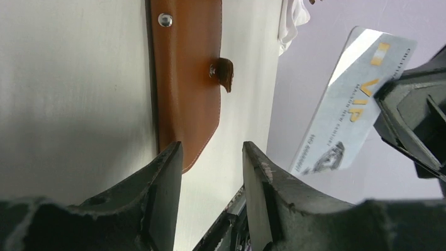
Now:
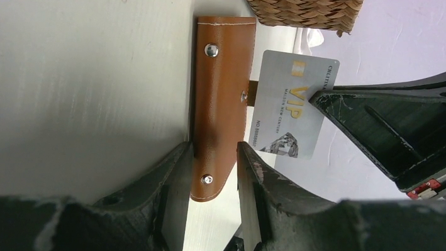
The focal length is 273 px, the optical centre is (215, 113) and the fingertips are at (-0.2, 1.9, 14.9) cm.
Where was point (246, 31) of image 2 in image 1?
[209, 2]
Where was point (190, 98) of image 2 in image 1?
[150, 73]
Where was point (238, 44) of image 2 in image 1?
[197, 16]
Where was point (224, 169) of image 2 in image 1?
[196, 144]
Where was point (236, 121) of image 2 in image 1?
[205, 97]
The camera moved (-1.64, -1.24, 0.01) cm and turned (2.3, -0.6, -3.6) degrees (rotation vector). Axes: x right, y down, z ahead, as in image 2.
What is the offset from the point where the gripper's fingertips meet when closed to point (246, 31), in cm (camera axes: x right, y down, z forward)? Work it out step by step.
Same point in image 1: (209, 2)
Lens distortion: small
Corrected for the turn = (209, 2) rotated by (-2.3, 0.6, 3.6) degrees = (218, 15)
Parallax in x = 218 - 246 = -28 px
Pixels from centre = 218 - 215 = 3 px
Depth = (focal length · move right - pixels from centre · move ahead) / parallax = (273 · (-1.64) - 3 · 0.01) / (-28) = (-447.72 - 0.03) / (-28) = -447.75 / (-28) = 16.0 cm
Right of the camera = (x - centre x) · depth / focal length = (246 - 215) · 16.0 / 273 = 1.8 cm
Down from the camera = (y - centre y) · depth / focal length = (31 - 113) · 16.0 / 273 = -4.8 cm
Offset = (right, down, depth) - fingertips = (1.8, -4.8, 16.0) - (-0.2, 1.9, 14.9) = (2.0, -6.7, 1.1) cm
Would the fingertips close on that exact spot? no
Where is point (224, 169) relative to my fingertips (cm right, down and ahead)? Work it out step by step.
Same point in image 1: (196, 144)
Lens distortion: small
Corrected for the turn = (196, 144) rotated by (-2.3, 0.6, 3.6) degrees = (197, 154)
Parallax in x = 197 - 224 = -27 px
Pixels from centre = 197 - 215 = -18 px
Depth = (focal length · move right - pixels from centre · move ahead) / parallax = (273 · (-1.64) - (-18) · 0.01) / (-27) = (-447.72 - (-0.18)) / (-27) = -447.54 / (-27) = 16.6 cm
Right of the camera = (x - centre x) · depth / focal length = (224 - 215) · 16.6 / 273 = 0.5 cm
Down from the camera = (y - centre y) · depth / focal length = (169 - 113) · 16.6 / 273 = 3.4 cm
Offset = (right, down, depth) - fingertips = (0.5, 3.4, 16.6) - (-0.2, 1.9, 14.9) = (0.7, 1.5, 1.7) cm
Would the fingertips close on that exact spot? no
